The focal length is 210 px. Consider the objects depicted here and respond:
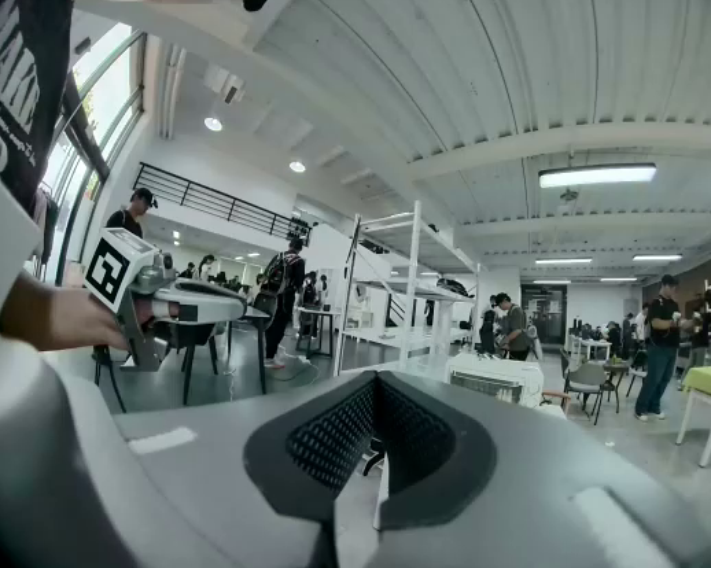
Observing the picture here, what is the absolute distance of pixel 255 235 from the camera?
6.370m

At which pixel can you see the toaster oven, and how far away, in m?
[497,380], 0.672 m

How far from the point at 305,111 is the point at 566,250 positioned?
576.8cm

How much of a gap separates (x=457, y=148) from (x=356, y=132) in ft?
3.407

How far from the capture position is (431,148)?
181.9 centimetres

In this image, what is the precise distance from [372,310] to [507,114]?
4.716 m

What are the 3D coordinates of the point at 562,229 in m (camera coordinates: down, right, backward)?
(-0.942, 3.707, -2.582)

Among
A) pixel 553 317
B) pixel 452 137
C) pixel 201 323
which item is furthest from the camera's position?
pixel 553 317

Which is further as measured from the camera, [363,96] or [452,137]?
[452,137]

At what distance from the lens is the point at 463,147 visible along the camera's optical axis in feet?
5.391

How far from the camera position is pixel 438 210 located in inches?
108.64

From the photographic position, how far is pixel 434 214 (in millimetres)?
2789

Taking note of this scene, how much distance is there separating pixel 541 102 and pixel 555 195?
1.616 meters

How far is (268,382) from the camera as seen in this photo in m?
2.038

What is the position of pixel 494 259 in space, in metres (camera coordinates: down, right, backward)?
(-0.594, 3.604, -4.618)

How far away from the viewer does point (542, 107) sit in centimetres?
89.7

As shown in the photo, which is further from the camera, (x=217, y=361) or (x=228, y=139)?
(x=228, y=139)

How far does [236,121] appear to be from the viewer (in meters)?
4.036
